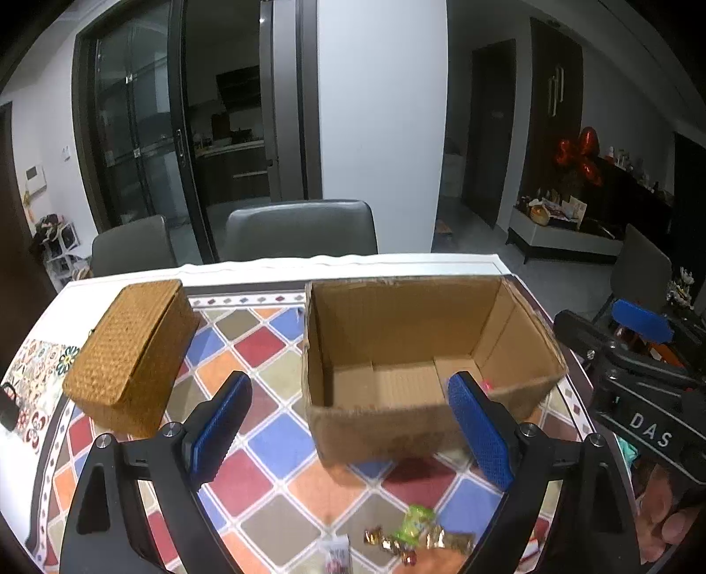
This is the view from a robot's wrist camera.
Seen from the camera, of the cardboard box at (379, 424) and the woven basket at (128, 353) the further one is the woven basket.
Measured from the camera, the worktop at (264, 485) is 0.240 m away.
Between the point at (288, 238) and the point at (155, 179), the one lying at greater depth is the point at (155, 179).
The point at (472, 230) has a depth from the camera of 2.435 m.
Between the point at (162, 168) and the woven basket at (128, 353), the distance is 1.442 m.
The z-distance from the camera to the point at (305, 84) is 0.891 m.
